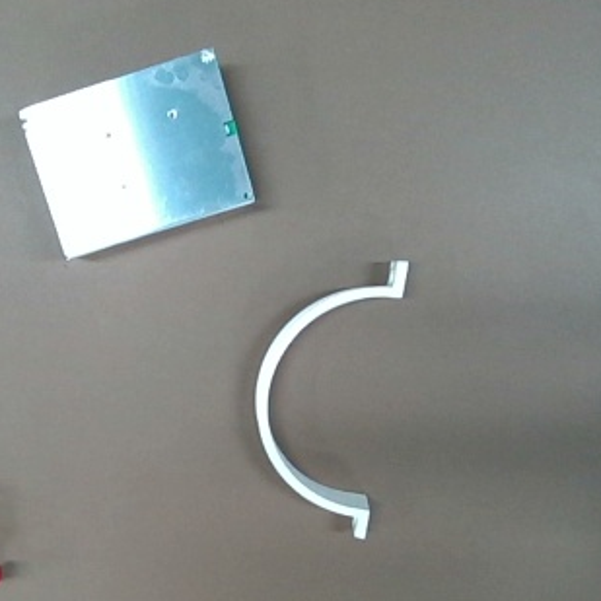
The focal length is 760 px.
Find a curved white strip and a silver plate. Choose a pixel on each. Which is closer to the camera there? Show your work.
Curved white strip: pixel (345, 502), depth ~ 54.6 cm
Silver plate: pixel (137, 152), depth ~ 48.3 cm
Comparison: 48.3 < 54.6
Closer: silver plate
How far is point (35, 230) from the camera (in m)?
0.533
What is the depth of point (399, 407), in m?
0.551
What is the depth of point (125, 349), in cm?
54.9
